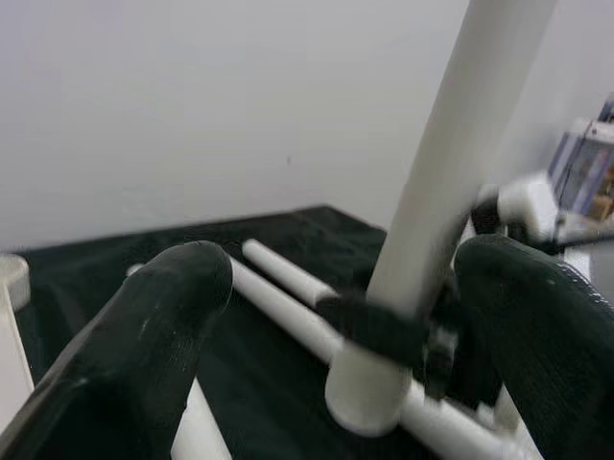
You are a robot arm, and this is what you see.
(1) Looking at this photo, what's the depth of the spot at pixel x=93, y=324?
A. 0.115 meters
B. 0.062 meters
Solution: B. 0.062 meters
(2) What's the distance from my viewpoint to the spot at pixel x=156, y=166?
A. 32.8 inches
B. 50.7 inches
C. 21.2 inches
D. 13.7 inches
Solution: C. 21.2 inches
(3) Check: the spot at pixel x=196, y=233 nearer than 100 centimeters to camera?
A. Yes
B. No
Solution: A. Yes
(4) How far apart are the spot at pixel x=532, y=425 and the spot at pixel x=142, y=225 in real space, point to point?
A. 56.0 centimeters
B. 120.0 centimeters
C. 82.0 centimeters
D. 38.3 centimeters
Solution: A. 56.0 centimeters
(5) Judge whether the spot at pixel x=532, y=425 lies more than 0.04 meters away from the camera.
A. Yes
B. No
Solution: A. Yes
